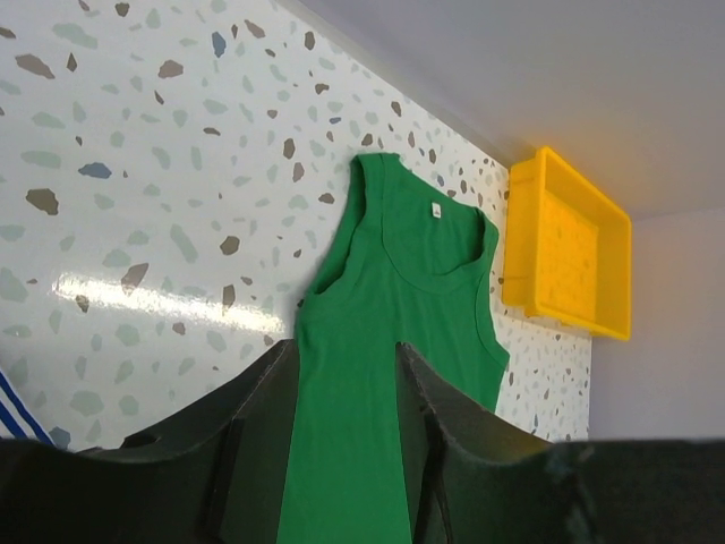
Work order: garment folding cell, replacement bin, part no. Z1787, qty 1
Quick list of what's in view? Green sleeveless top, yellow bin, speckled surface, black gripper fingers, blue-and-white striped item at the edge
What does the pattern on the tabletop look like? It's white with scattered grey-green and brown terrazzo-style chips.
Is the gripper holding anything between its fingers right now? Doesn't look like it, the fingers are open over the garment
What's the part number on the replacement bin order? Z1787
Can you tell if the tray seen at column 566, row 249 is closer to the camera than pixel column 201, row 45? no
